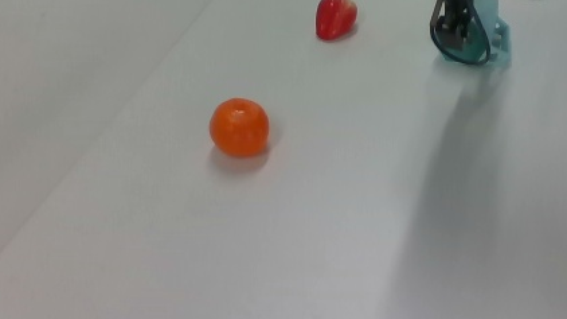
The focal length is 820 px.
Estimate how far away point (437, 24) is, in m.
1.00
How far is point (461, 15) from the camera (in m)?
1.04
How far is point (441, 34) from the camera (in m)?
1.01
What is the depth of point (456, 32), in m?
1.00
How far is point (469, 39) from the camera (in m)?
1.08
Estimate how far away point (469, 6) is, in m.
1.02
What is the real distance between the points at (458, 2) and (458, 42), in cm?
6.4
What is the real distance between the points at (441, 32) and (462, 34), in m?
0.05
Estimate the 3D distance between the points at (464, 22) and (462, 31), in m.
0.01
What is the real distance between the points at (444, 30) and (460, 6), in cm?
3.5
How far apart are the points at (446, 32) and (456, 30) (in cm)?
1.4
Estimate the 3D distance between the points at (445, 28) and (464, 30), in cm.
5.1
